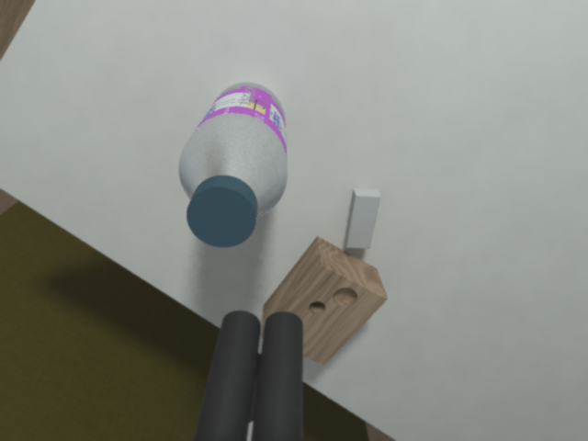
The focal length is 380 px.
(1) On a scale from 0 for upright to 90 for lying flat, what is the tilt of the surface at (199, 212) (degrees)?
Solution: 90
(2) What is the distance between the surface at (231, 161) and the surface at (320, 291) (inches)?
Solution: 7
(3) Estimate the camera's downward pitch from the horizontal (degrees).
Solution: 61
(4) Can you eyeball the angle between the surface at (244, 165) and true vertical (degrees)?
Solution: 27
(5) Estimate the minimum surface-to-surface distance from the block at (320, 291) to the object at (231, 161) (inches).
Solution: 4
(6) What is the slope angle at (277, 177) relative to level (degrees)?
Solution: 63
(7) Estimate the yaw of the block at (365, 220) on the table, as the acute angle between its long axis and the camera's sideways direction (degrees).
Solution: 85
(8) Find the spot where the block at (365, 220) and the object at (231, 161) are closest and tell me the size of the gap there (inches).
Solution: 3
